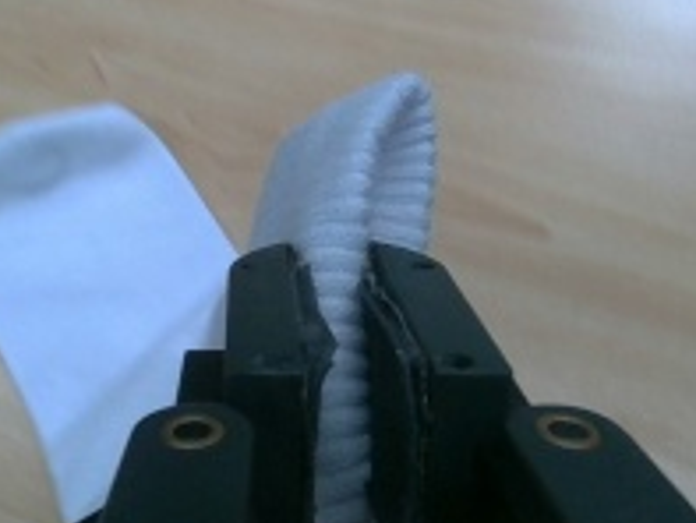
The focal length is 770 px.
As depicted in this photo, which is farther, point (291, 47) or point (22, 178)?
point (291, 47)

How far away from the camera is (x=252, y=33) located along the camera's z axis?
30.3 centimetres

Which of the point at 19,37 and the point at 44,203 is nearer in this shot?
the point at 44,203

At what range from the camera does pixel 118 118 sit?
27.9 cm

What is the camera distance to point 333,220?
109mm

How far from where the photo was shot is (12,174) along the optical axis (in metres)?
0.268

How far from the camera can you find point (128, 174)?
269 millimetres

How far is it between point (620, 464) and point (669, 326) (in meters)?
0.192

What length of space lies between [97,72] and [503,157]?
0.516 feet

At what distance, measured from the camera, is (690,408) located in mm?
236

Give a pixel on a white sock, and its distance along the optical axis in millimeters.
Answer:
[100, 302], 245 millimeters

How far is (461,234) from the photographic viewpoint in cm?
26.1

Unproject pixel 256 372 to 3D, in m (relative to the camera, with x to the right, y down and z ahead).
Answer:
(-0.009, 0.011, 0.076)

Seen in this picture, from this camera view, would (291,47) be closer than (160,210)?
No

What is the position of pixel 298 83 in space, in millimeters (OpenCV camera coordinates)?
(-19, -68, 292)

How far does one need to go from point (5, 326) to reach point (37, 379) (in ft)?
0.075

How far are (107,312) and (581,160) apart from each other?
170mm

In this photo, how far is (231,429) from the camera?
7.1 cm
